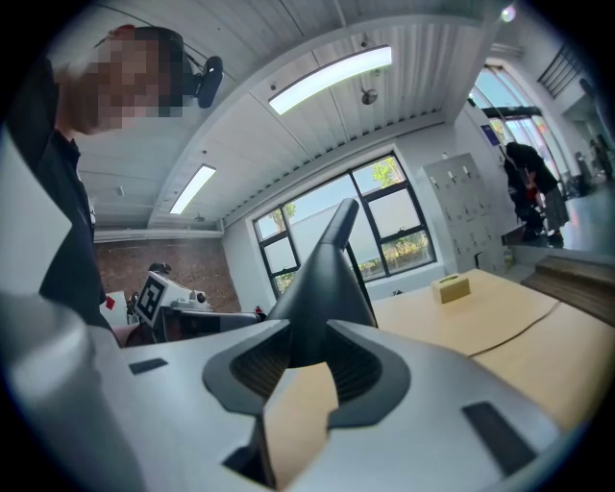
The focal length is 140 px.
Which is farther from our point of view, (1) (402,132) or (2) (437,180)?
(1) (402,132)

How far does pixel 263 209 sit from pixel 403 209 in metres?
2.876

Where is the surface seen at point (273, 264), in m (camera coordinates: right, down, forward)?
(-0.874, 0.342, 3.512)

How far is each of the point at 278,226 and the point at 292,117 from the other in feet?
7.425

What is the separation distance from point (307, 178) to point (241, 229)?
203.8 cm

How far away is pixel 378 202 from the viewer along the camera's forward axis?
243.8 cm

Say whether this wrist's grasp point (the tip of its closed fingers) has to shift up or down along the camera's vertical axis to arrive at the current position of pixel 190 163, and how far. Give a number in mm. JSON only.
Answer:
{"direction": "up", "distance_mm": 1244}

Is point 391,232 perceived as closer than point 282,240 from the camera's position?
Yes

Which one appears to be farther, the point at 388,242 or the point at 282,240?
the point at 282,240

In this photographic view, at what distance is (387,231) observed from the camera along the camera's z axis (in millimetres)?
2416

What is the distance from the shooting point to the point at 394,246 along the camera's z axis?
2.393 m

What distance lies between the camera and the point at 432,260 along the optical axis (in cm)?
212.0

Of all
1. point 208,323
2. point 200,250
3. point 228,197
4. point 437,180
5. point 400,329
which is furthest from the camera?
point 200,250

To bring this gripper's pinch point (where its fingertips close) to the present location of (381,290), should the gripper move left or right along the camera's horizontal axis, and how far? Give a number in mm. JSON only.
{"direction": "right", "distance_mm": 1275}

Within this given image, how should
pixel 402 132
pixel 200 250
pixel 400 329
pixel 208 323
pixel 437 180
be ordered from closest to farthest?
1. pixel 208 323
2. pixel 400 329
3. pixel 437 180
4. pixel 402 132
5. pixel 200 250

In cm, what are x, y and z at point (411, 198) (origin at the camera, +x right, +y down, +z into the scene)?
(182.2, -93.2, 217.9)

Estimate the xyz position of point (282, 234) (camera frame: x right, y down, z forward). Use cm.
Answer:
(-62.1, -36.9, 331.2)

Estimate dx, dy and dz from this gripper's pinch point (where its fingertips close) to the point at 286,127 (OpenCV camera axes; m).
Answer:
(-0.283, -1.682, 1.456)

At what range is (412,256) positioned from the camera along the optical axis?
2.292 m

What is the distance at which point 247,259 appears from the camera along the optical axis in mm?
3452

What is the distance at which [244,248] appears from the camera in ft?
11.345

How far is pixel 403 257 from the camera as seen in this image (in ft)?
7.730

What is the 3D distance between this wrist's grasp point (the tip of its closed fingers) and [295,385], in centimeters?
48.5

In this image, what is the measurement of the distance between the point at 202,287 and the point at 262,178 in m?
2.808

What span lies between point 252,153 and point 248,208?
1.543 metres

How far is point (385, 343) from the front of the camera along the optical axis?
70mm

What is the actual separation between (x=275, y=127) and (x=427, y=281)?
10.474 feet
